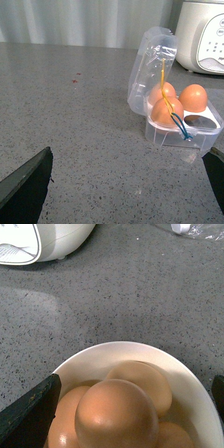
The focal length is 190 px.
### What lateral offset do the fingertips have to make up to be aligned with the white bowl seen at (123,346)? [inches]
left: 0.2

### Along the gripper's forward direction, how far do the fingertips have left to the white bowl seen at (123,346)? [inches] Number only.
1.6

